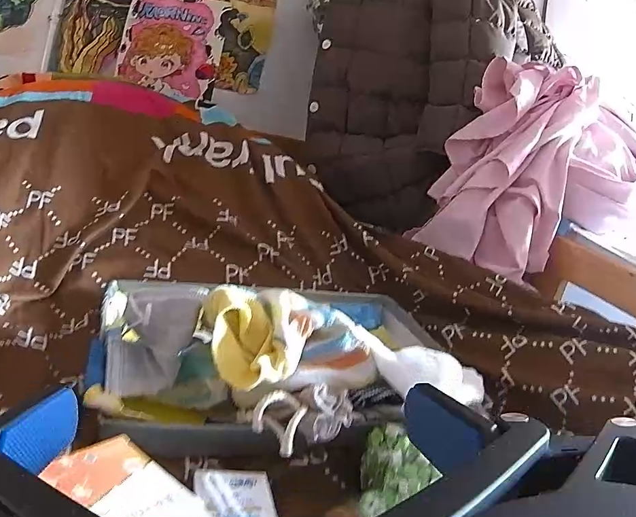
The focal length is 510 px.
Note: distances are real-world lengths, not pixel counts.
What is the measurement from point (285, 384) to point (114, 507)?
0.522 ft

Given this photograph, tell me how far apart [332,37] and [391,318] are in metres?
0.655

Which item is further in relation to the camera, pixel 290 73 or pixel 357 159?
pixel 290 73

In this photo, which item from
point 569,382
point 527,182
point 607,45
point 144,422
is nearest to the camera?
point 144,422

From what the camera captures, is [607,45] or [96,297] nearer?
[96,297]

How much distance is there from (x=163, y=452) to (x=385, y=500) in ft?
0.532

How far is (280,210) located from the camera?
2.505ft

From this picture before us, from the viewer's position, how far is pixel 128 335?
0.432 metres

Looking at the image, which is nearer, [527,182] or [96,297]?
[96,297]

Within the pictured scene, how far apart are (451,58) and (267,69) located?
0.547m

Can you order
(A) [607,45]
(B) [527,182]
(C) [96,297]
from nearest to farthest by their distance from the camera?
(C) [96,297]
(B) [527,182]
(A) [607,45]

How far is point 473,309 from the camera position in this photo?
0.601 m

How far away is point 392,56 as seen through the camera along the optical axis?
93.4 centimetres

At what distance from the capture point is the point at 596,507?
0.204 ft

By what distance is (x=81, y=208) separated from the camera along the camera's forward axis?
0.620m

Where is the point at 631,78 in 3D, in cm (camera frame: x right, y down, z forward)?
(142.3, -78.3, 184.5)

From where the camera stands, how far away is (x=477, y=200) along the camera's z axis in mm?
706

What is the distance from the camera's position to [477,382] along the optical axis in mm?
448

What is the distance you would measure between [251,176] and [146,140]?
6.91 inches

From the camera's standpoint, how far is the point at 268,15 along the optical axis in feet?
3.928

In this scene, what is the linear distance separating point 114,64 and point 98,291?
75.7 cm

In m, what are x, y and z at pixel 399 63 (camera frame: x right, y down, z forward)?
(0.167, -0.374, 0.928)

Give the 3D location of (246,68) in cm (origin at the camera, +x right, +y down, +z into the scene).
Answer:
(-17.2, -48.2, 122.2)
